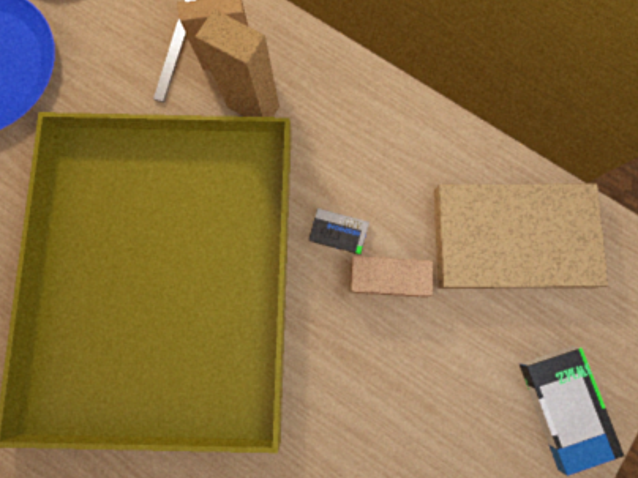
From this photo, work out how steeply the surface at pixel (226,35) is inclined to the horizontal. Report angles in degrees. About 0°.
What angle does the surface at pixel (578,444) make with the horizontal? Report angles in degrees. About 0°.
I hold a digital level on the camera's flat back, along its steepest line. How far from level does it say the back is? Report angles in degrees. About 8°.
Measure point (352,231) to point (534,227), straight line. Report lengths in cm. About 19 cm.
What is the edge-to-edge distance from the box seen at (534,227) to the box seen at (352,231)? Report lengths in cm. About 7 cm.
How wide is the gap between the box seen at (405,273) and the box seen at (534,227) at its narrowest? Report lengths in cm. About 1 cm.
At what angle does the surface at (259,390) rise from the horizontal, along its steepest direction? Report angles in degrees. About 0°.
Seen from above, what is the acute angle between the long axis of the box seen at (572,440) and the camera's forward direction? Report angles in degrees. About 15°.
